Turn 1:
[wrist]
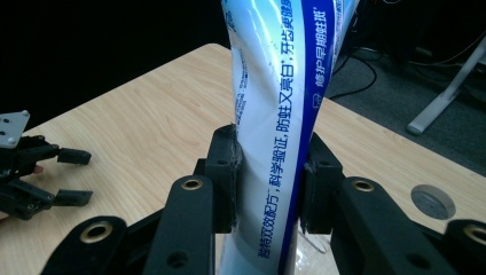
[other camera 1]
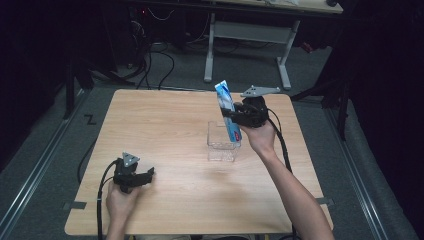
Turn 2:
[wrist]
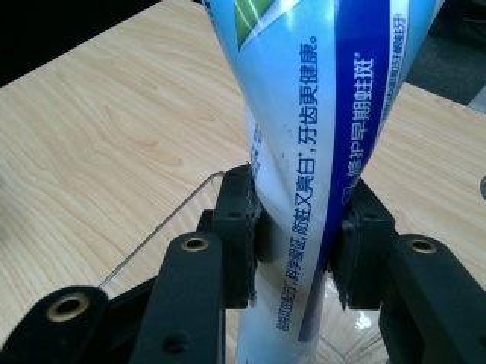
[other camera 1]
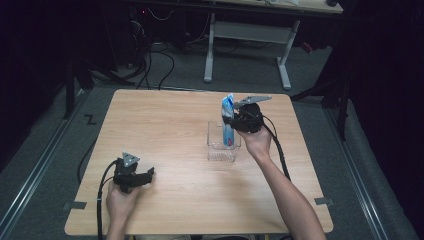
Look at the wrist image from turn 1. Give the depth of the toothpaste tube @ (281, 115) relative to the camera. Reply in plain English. Around 7.3 centimetres.
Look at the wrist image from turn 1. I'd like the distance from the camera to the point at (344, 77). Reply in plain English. 151.3 centimetres from the camera.
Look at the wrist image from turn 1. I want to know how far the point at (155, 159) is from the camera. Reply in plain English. It's 38.4 centimetres away.
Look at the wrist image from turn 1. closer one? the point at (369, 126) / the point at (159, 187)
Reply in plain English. The point at (159, 187) is in front.
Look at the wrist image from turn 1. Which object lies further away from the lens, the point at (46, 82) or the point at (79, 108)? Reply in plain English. The point at (46, 82) sits farther back.
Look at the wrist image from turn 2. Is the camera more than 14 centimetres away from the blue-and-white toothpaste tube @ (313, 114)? no
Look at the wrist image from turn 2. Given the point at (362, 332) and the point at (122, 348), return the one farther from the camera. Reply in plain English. the point at (362, 332)
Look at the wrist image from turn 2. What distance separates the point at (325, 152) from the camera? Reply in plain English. Its depth is about 6.5 centimetres.
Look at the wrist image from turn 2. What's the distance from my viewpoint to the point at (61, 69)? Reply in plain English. Its depth is about 45.1 centimetres.
